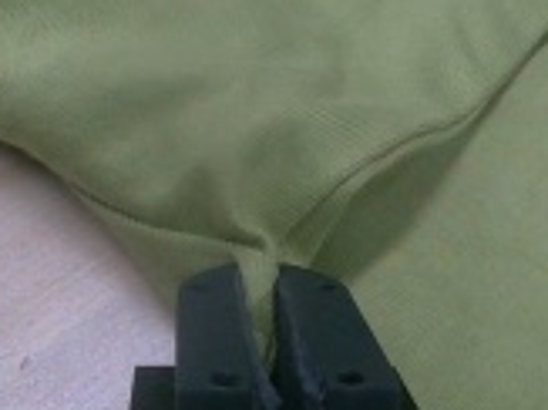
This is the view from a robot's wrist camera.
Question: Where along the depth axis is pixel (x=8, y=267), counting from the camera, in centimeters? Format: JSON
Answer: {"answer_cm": 11.5}

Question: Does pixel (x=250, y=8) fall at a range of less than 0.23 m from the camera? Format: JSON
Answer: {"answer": true}

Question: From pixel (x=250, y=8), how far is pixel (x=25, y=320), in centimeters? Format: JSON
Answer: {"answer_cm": 7.1}

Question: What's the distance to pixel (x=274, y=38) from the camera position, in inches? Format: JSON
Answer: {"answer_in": 5.3}

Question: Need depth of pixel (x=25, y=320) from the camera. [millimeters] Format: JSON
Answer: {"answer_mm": 111}

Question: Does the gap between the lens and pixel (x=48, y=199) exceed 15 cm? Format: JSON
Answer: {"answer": false}

